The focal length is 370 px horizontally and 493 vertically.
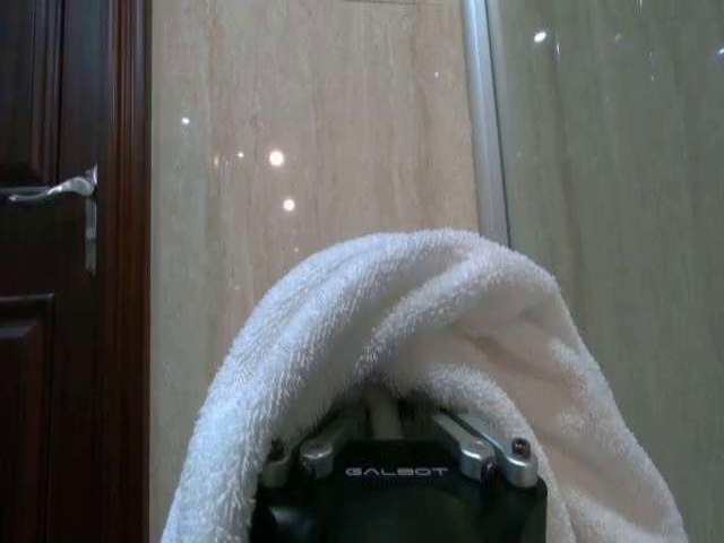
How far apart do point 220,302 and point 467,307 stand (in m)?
0.444

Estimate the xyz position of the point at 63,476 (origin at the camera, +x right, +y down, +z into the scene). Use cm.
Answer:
(-44.6, 22.3, 55.1)

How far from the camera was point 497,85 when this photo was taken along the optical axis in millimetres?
565

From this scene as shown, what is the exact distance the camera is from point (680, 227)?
24.23 inches

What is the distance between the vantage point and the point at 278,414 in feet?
0.381

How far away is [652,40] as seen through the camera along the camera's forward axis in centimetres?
64.9

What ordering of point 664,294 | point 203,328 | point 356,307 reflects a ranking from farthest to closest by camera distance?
point 664,294 → point 203,328 → point 356,307

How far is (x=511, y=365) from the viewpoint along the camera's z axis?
152 mm

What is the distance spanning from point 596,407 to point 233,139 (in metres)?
0.529

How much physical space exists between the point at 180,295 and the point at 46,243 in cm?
26.6

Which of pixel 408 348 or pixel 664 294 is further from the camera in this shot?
pixel 664 294

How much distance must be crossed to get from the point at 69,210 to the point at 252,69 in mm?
344

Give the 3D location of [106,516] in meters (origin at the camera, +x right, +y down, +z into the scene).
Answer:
(-0.316, 0.221, 0.455)

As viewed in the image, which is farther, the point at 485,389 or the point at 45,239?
the point at 45,239

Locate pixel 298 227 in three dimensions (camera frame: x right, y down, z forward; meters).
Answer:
(-0.095, -0.055, 0.541)

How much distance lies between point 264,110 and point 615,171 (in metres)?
0.569

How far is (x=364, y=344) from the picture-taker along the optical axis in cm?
13.4

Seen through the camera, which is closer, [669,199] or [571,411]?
[571,411]

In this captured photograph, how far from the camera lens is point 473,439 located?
4.94 inches

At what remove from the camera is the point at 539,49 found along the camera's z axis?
0.619 meters

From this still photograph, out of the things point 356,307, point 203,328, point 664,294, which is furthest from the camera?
point 664,294

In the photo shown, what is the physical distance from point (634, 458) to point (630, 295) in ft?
1.808

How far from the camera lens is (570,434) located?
148mm
